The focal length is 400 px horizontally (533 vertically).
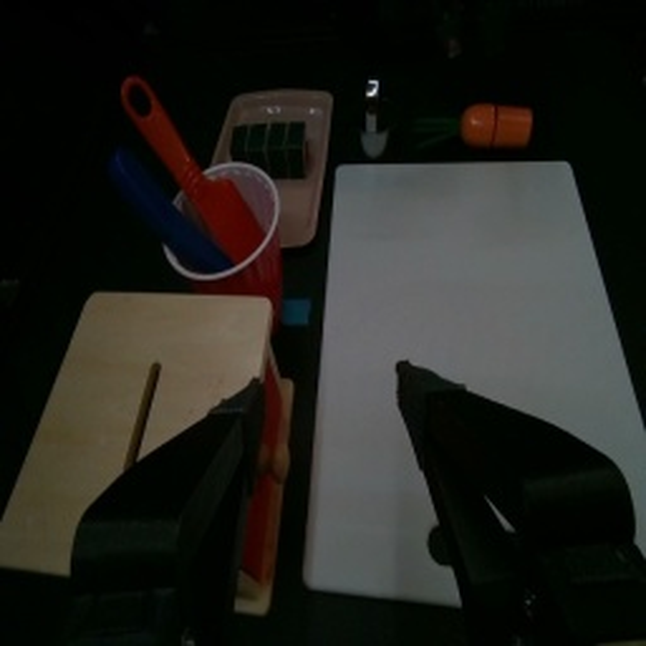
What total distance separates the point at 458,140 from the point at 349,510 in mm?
334

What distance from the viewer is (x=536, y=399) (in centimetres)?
32.2

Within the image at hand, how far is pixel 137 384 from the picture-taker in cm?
25.0

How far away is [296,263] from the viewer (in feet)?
1.333

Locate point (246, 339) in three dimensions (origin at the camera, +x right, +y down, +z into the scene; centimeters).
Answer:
(-5.0, 0.6, 25.5)

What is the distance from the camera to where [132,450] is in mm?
235

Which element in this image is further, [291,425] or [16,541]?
[291,425]

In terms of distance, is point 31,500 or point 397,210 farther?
point 397,210

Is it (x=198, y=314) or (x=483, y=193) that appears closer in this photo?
(x=198, y=314)

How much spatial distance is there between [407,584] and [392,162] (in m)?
0.326

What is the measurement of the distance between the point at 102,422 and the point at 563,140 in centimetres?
48.9

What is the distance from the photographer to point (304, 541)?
0.299 metres

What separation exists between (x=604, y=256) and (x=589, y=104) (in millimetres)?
171

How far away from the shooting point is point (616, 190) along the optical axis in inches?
15.74

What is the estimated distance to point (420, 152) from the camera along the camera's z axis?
17.75 inches

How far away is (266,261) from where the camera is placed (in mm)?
303

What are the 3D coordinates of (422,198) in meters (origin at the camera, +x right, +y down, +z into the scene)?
(0.105, -0.102, 0.422)

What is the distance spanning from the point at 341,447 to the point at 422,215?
0.669 feet

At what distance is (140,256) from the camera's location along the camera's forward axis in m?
0.437

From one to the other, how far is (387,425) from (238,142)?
0.287 metres

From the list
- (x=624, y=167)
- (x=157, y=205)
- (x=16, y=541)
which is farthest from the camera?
(x=624, y=167)

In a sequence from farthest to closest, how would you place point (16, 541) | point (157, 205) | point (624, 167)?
point (624, 167) → point (157, 205) → point (16, 541)

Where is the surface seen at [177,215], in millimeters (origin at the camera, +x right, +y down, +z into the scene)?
(-112, -63, 302)
